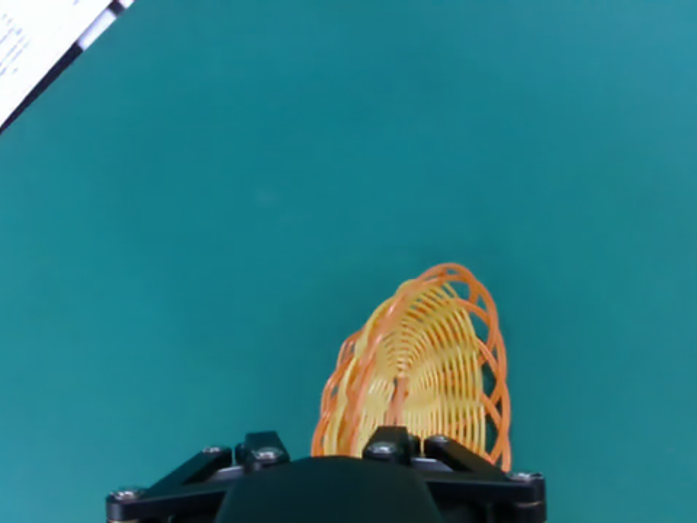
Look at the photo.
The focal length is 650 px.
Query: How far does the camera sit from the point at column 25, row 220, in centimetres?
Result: 42.6 cm
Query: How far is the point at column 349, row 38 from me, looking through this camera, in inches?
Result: 16.4 in
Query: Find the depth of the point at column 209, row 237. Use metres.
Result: 0.413 m
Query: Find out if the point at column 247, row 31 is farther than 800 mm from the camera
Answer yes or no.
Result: No
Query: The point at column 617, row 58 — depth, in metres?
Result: 0.397 m
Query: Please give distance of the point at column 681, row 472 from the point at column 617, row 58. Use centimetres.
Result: 24.2 cm
